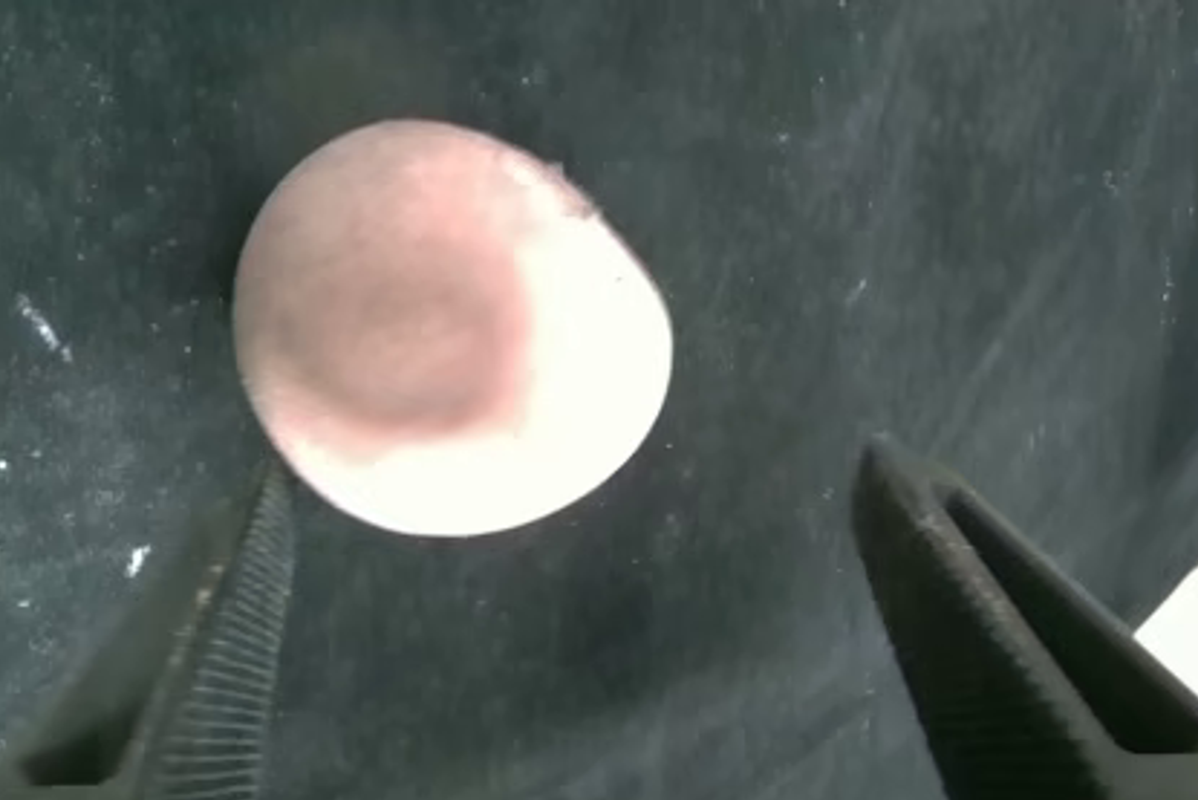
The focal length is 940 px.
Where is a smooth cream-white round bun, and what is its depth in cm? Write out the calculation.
Location: (451, 333)
Edges: (302, 161), (573, 500)
Span in the image = √((573 - 302)² + (500 - 161)²) = 434 px
True span ≈ 6.3 cm
Depth = focal length × true span / span in the image = 940 × 6.3 / 434 = 13.6 cm
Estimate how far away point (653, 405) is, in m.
0.144
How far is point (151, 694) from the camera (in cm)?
8.3
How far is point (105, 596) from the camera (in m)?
0.154
